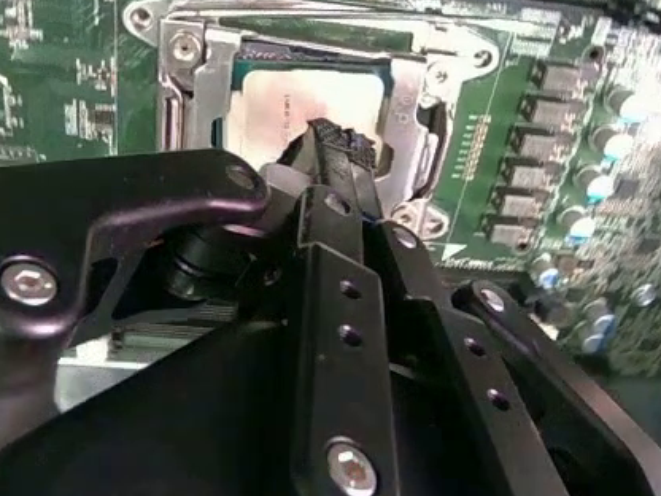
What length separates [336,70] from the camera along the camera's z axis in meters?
0.166

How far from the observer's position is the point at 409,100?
6.64 inches

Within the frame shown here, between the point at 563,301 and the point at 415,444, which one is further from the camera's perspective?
the point at 563,301

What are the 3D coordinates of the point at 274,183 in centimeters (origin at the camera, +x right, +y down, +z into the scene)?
(-1.1, -1.3, 12.7)

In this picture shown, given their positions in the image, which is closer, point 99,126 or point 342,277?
point 342,277

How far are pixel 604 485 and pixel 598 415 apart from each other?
0.033 feet

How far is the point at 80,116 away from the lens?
0.572 ft

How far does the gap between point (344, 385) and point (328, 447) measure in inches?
0.41

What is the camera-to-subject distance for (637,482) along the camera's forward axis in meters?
0.092

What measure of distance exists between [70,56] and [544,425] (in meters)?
0.145

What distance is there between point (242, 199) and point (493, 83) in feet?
0.335

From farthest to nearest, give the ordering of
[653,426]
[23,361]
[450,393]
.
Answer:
[653,426]
[450,393]
[23,361]

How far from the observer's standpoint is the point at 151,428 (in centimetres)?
6.5

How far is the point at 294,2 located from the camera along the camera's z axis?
160 mm

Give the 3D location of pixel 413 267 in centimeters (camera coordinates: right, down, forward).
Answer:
(1.5, 0.4, 11.9)

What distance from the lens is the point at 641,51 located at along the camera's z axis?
0.588ft

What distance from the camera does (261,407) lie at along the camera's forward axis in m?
0.075

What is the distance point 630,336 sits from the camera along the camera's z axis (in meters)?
0.245

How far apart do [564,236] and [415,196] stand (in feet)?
0.186

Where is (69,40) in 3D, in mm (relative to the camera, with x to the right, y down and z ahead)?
(-70, -56, 161)

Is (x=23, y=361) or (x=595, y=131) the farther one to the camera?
(x=595, y=131)

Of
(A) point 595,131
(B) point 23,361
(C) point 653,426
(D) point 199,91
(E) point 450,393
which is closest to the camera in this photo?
(B) point 23,361

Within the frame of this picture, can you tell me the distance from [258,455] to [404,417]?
0.025m
